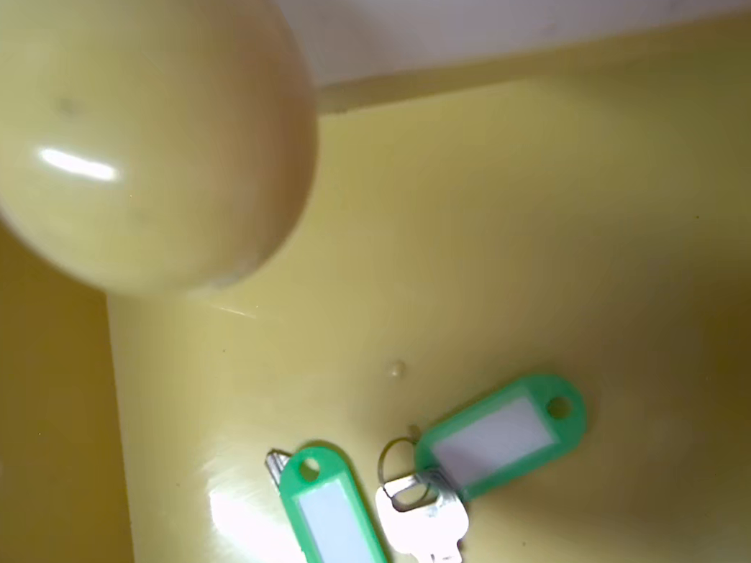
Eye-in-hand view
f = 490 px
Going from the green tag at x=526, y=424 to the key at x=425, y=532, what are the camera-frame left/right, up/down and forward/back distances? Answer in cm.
left by 2.6; down by 3.0; forward by 0.7
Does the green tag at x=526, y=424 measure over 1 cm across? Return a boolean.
True
